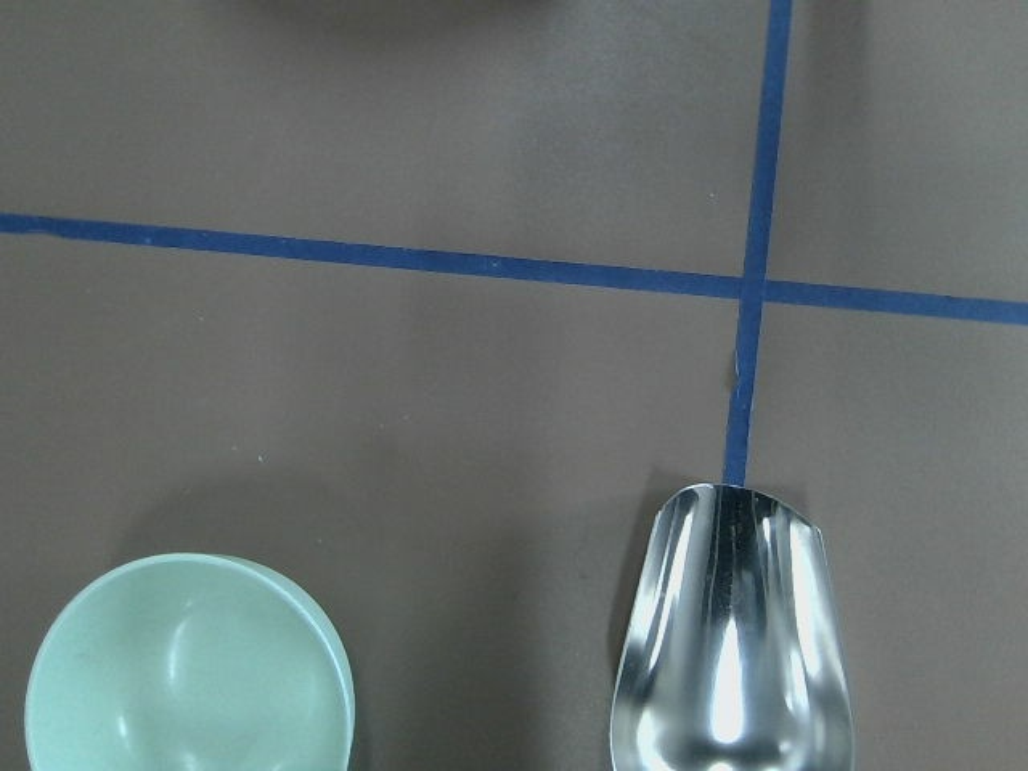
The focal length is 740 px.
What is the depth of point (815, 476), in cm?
33.4
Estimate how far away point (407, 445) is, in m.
0.348
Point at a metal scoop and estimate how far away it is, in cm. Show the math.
Position in the image: (731, 644)
Opposite edges: (628, 627), (836, 627)
Span in pixels = 836 − 628 = 208 px
True span ≈ 8.9 cm
Depth = focal length × true span ÷ span in pixels = 740 × 8.9 ÷ 208 = 31.7 cm
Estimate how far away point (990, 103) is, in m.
0.332
